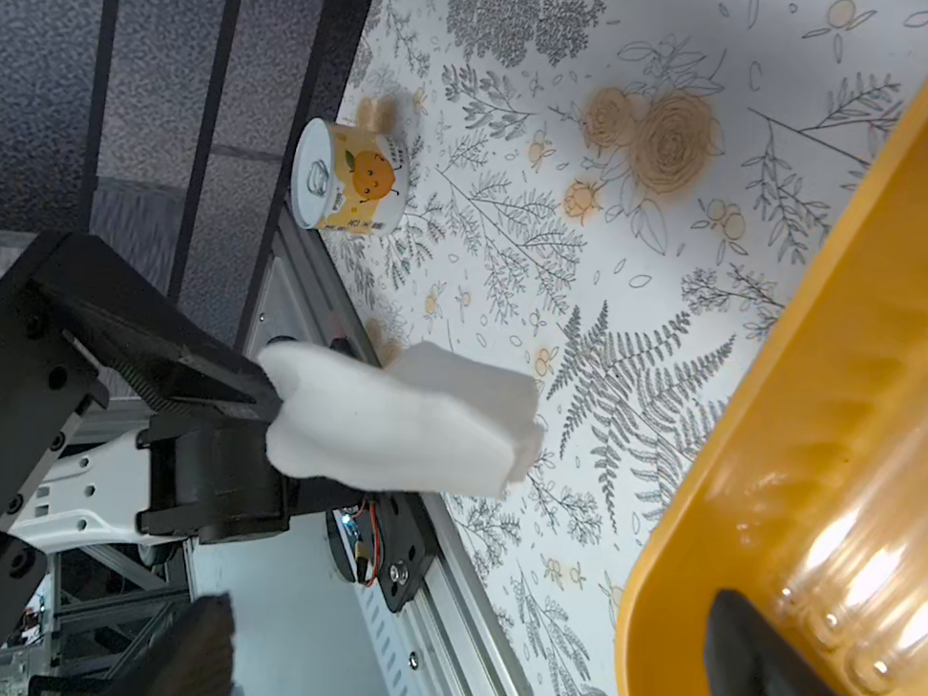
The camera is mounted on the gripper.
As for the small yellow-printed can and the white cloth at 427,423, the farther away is the small yellow-printed can.
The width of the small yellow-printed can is 8.9 cm.
